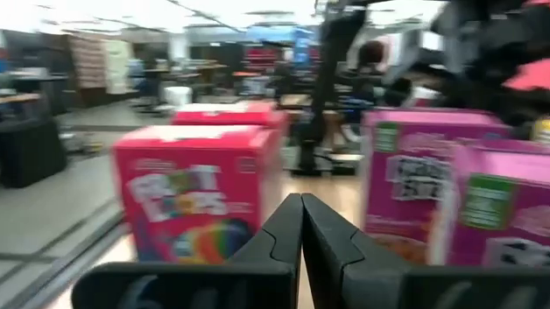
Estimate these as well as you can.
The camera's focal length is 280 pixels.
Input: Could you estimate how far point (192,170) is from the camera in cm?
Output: Measured from the camera, point (192,170) is 13.3cm away.
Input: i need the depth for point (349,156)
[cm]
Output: The distance between the lens and point (349,156) is 88.2cm.
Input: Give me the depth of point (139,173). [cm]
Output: The camera is separated from point (139,173) by 13.6cm.
